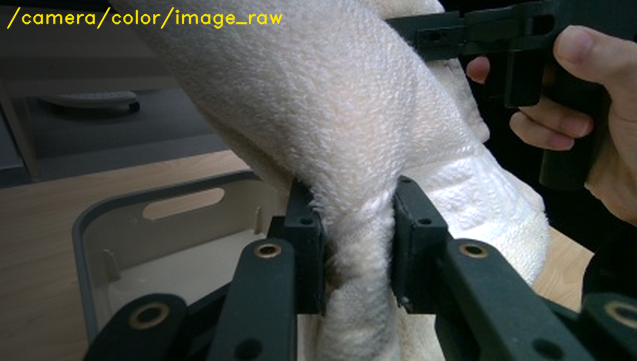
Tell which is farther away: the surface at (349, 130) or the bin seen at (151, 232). bin seen at (151, 232)
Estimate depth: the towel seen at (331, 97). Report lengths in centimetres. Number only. 8.4
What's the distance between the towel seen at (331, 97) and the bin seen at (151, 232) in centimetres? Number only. 31.2
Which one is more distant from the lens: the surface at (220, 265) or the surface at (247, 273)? surface at (220, 265)
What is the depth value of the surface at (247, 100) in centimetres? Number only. 8.3
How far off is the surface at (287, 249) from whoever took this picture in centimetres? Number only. 7.1
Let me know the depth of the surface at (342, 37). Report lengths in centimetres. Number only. 8.7
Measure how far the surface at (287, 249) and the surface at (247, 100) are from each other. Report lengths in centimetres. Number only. 3.9
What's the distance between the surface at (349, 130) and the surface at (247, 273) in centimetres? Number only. 4.4
